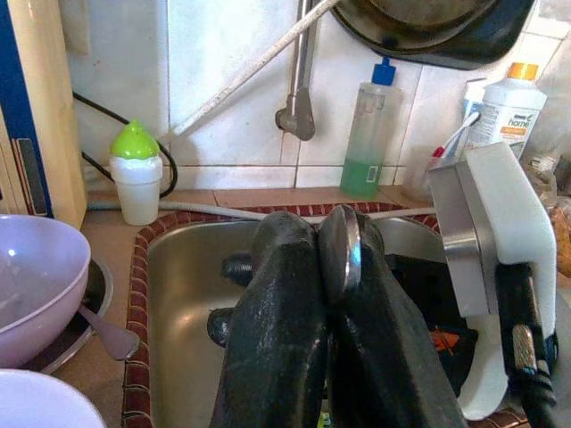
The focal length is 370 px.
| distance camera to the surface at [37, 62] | 27.0 centimeters |
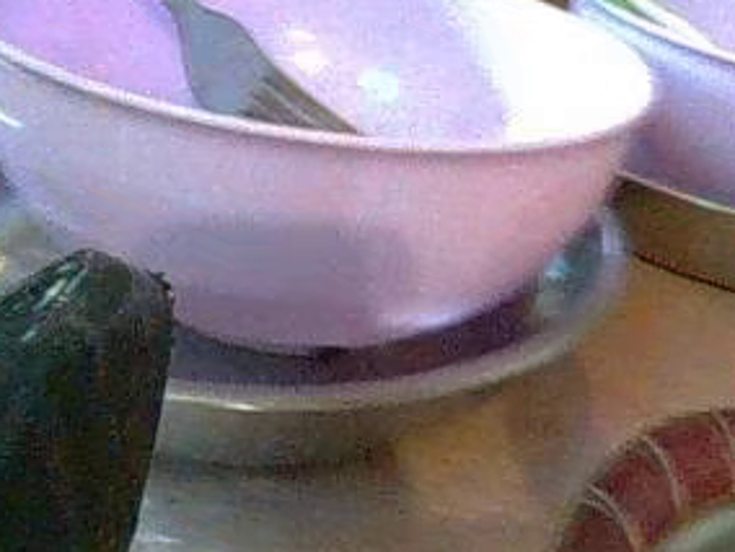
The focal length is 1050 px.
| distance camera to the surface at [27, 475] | 6.9 centimeters |
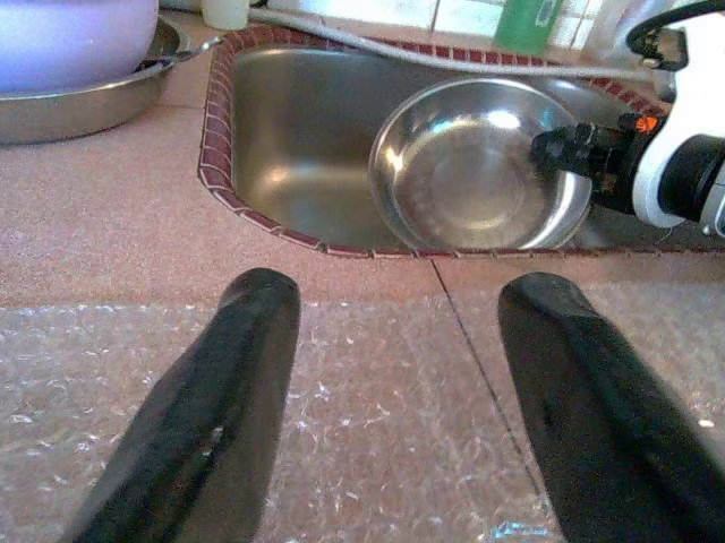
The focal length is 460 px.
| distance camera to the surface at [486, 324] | 17.2 centimeters |
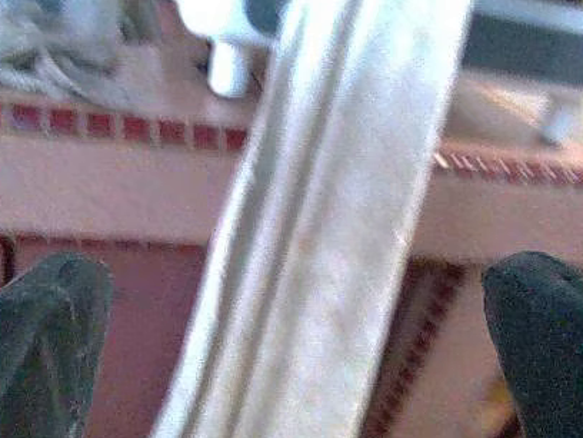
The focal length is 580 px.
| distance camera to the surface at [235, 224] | 33.4 centimeters |
